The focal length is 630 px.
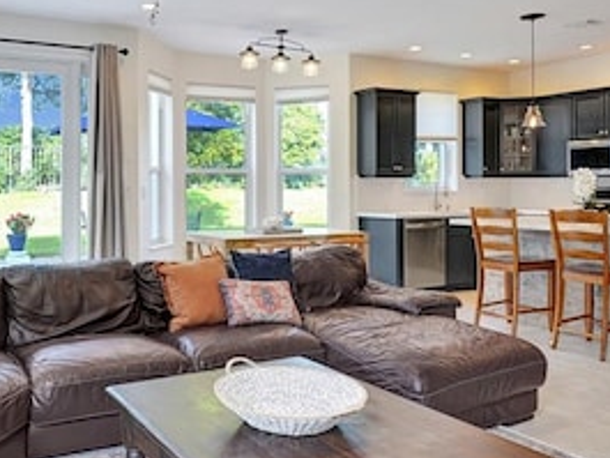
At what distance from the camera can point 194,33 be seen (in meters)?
5.73

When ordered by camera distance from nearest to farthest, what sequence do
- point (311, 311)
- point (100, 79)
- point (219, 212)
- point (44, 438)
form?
1. point (44, 438)
2. point (311, 311)
3. point (100, 79)
4. point (219, 212)

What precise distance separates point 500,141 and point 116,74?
4849 millimetres

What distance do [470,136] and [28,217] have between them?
17.5 ft

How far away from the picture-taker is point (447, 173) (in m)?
8.09

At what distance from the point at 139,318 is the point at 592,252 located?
11.1ft

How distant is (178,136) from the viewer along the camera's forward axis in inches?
250

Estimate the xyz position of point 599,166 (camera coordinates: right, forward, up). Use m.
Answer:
(3.05, 7.34, 0.70)

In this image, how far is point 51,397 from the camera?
2.67 meters

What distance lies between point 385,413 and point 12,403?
1512 millimetres

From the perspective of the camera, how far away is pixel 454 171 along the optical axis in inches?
319

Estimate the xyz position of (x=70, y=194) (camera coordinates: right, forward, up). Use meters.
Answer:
(-2.10, 5.30, 0.31)

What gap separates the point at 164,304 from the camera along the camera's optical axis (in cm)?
359

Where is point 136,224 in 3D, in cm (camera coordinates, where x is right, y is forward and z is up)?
(-154, 553, 5)

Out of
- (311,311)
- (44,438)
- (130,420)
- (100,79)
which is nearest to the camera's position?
(130,420)

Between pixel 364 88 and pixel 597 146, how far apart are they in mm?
2514

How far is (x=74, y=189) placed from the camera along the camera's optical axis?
532 centimetres

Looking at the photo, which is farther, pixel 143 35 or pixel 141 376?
pixel 143 35

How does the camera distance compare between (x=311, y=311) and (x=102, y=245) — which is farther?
(x=102, y=245)

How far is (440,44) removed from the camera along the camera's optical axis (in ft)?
22.1

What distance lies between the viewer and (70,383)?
2.72 metres

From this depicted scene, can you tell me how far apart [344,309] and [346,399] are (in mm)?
1930
